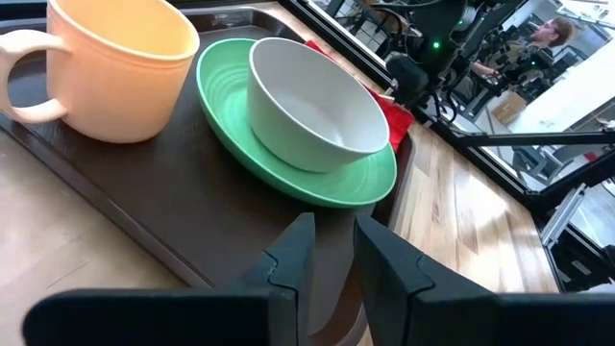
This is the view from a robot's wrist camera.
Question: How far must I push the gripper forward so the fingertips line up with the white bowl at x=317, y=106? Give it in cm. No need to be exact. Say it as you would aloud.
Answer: Thirty-two centimetres

